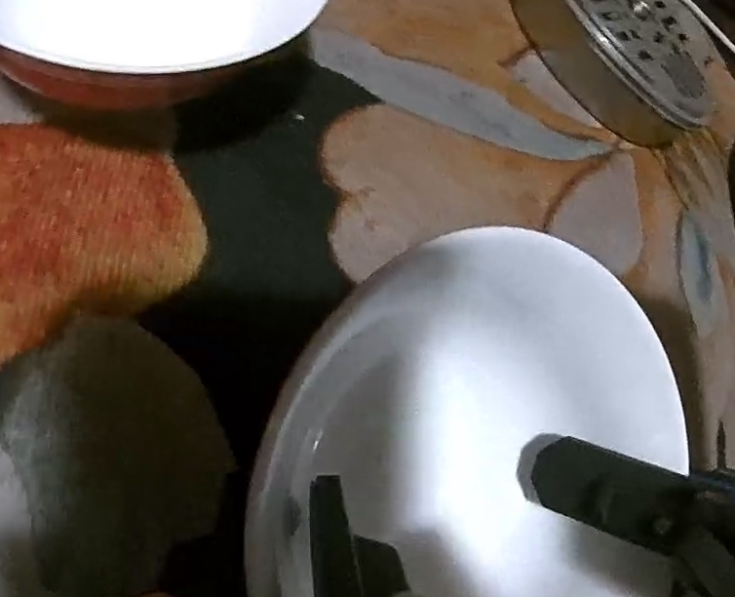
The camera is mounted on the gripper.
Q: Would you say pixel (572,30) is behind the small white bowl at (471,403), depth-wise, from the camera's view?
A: Yes.
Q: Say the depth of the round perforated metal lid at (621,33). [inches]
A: 10.0 inches.
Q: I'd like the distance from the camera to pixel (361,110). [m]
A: 0.202 meters.
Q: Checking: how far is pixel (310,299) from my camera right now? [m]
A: 0.171 meters.
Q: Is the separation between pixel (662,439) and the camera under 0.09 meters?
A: No.
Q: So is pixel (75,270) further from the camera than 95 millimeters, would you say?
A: Yes.
